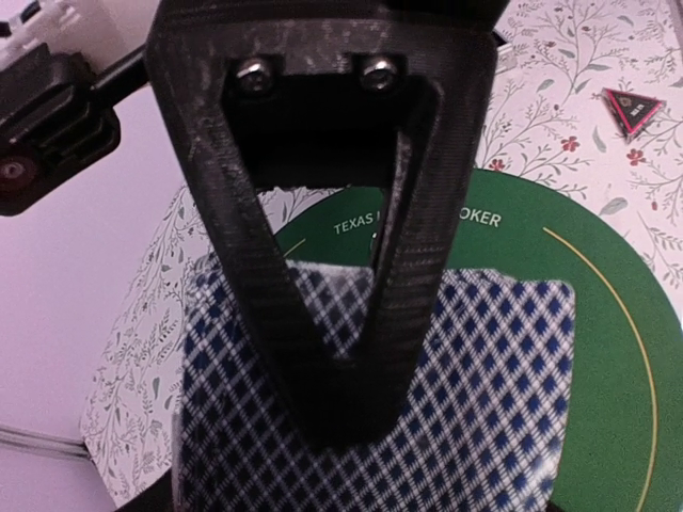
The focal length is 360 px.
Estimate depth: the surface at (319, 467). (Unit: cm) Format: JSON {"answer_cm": 6.1}
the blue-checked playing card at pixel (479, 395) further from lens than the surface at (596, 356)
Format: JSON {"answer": false}
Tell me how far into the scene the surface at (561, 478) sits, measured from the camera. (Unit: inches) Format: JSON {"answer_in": 7.0}
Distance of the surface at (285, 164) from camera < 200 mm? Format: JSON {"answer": true}
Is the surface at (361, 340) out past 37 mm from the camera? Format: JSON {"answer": true}
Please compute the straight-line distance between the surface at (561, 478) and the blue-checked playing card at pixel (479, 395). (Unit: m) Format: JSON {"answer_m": 0.206}
